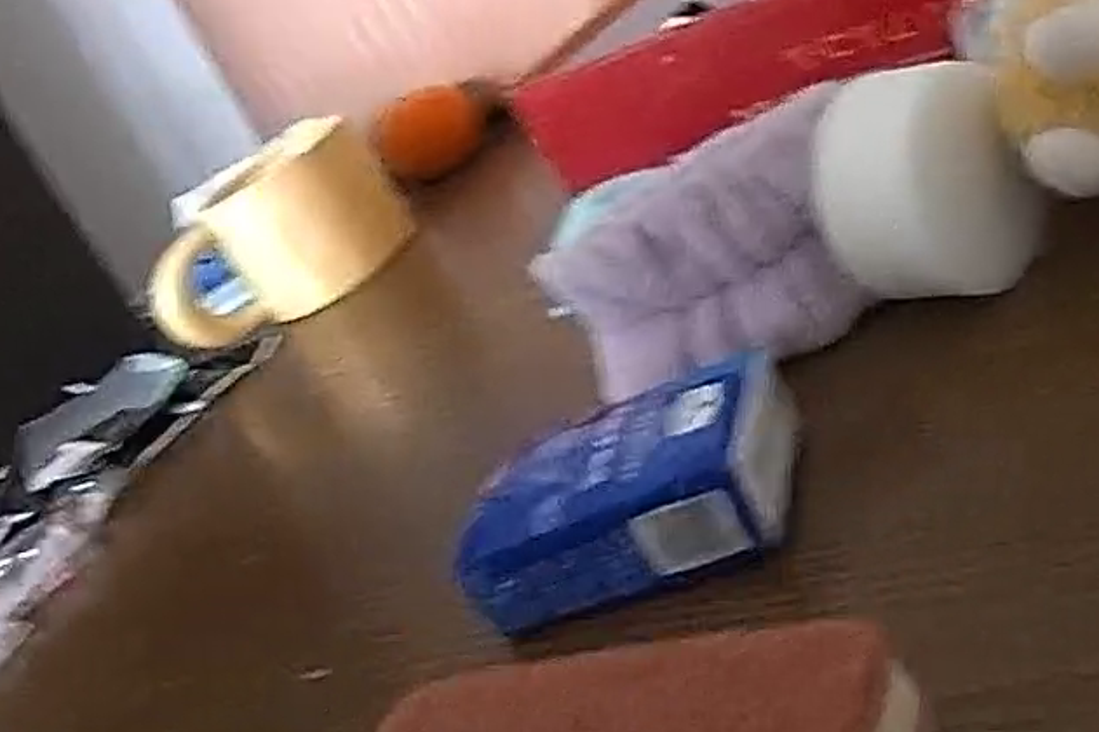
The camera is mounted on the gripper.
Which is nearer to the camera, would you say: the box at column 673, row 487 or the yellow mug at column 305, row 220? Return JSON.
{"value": "box"}
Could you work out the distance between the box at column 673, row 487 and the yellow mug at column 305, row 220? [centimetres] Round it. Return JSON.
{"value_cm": 43}
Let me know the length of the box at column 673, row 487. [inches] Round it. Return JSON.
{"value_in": 3}
